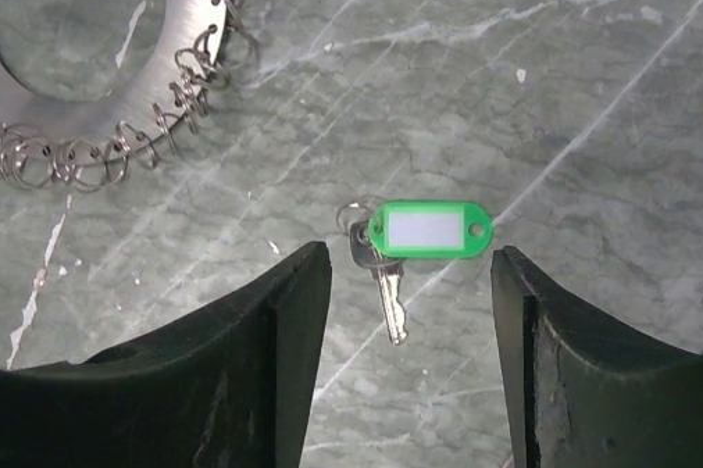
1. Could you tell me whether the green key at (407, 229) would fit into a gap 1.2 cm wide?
No
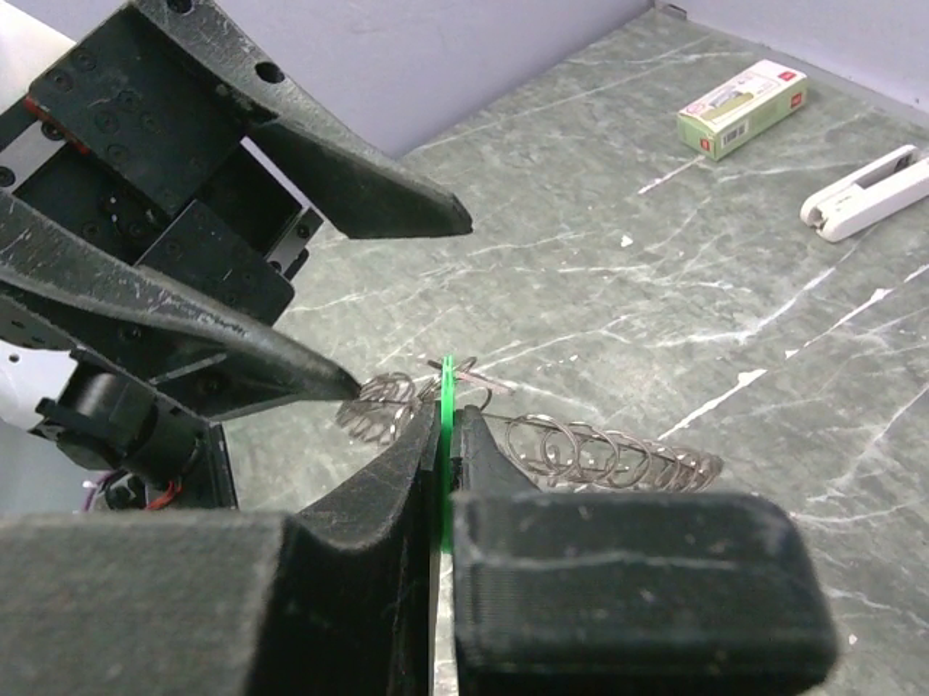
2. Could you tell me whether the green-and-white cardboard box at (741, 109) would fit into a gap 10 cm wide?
Yes
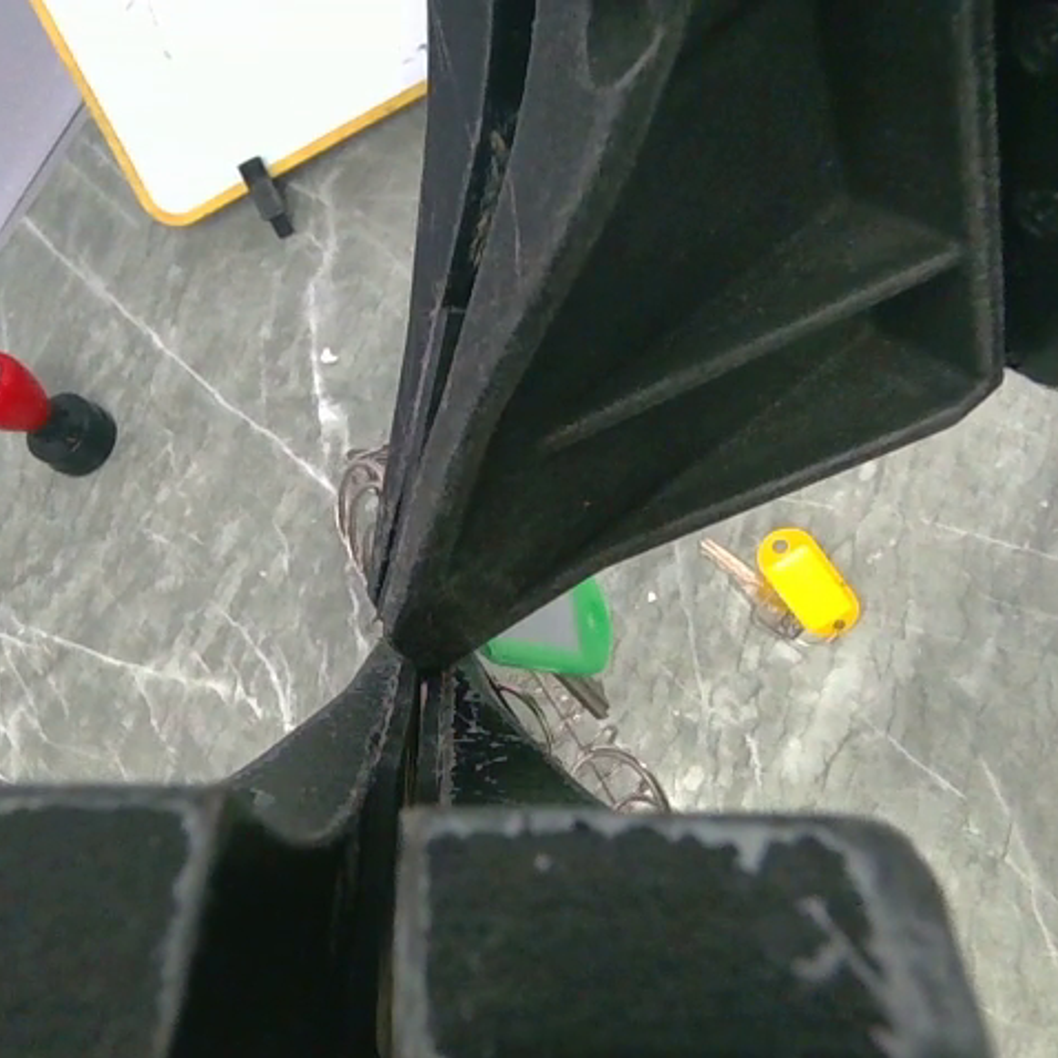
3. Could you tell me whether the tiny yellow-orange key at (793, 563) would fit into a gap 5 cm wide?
Yes
